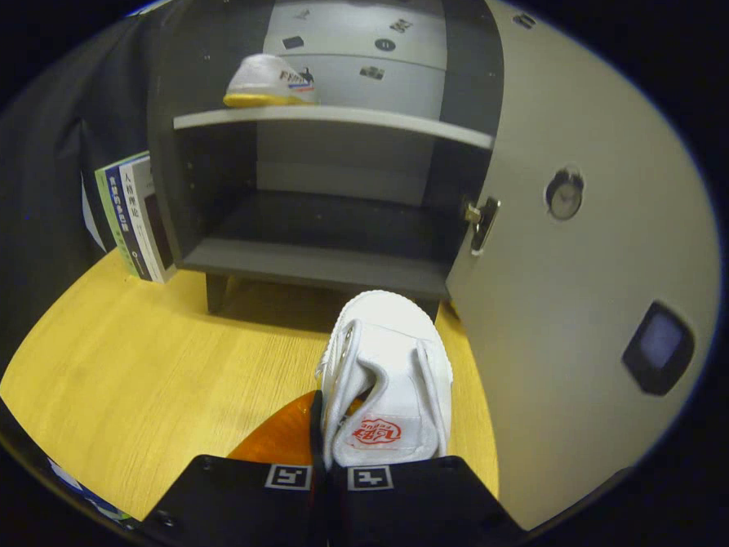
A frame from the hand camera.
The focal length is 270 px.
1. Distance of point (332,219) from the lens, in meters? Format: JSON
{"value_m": 0.415}
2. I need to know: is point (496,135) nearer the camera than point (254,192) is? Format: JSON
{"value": true}
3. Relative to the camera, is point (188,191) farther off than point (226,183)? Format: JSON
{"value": false}
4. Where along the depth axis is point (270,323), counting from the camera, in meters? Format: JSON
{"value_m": 0.373}
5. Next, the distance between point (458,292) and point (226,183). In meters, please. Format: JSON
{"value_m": 0.378}
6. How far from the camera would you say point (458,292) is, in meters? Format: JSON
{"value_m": 0.270}
